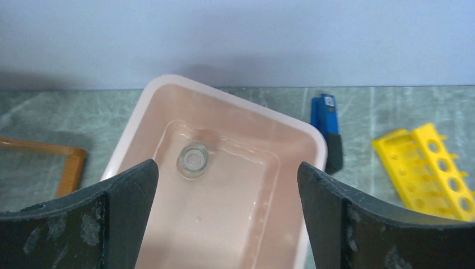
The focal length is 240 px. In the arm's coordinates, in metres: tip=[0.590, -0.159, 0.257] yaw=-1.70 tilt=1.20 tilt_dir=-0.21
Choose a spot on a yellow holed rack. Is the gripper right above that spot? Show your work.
Yellow holed rack: pixel (447, 191)
Spot straight below the gripper: (203, 192)
Offset right in the image ≈ 0.356 m
Offset up in the image ≈ 0.001 m
Image right, in the arm's axes = (cos(yaw), sin(yaw)) = (cos(-1.70), sin(-1.70)) = (-0.129, -0.992)
Image up, in the arm's axes = (-sin(yaw), cos(yaw)) = (0.992, -0.129)
Move = offset right × image right + offset up × image up = 0.356 × (-0.129, -0.992) + 0.001 × (0.992, -0.129) = (-0.045, -0.353) m
Goal = tip + move = (0.590, -0.159) + (-0.045, -0.353) = (0.545, -0.512) m
Length of the move = √((-0.045)² + (-0.353)²) = 0.356 m
Lined up (within 0.02 m)? 0.356 ≥ 0.02, so no
